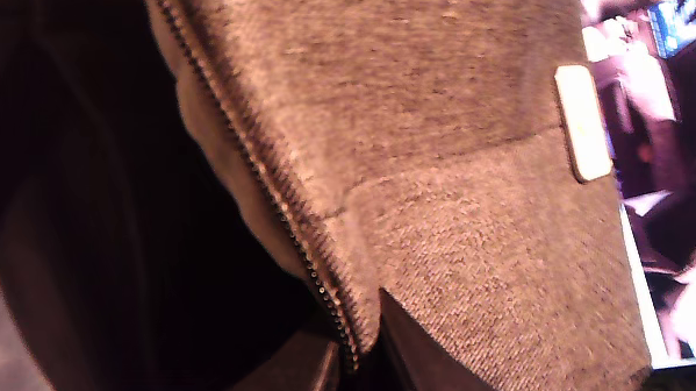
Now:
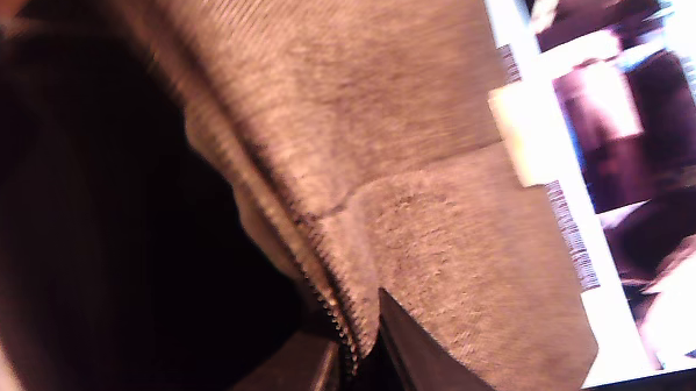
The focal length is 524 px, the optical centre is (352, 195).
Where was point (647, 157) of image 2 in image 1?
[683, 145]
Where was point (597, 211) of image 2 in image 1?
[624, 197]
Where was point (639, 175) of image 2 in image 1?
[672, 163]
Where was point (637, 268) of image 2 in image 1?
[664, 258]
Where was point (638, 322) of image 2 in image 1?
[663, 312]
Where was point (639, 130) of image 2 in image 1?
[677, 118]
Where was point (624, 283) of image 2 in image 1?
[648, 272]
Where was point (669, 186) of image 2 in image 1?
out of view
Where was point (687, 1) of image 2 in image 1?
out of view
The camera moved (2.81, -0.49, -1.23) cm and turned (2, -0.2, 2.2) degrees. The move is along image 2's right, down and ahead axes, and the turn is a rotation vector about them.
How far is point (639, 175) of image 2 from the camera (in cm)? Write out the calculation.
Match in image 1: (672, 163)
Lens distortion: small
Corrected for the turn = (672, 163) rotated by (-2, 0.2, -2.2) degrees = (673, 169)
Disparity in x = 673 - 639 = 34 px
Pixels from centre = 673 - 352 = 321 px
Depth = (focal length * move right - pixels from centre * move ahead) / disparity = (524 * 2.81 - 321 * (-1.23)) / 34 = (1472.44 - (-394.83)) / 34 = 1867.27 / 34 = 54.9 cm
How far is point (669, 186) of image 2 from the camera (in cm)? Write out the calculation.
Match in image 1: out of view, so can't triangulate
Depth by eye ~ 53.1 cm
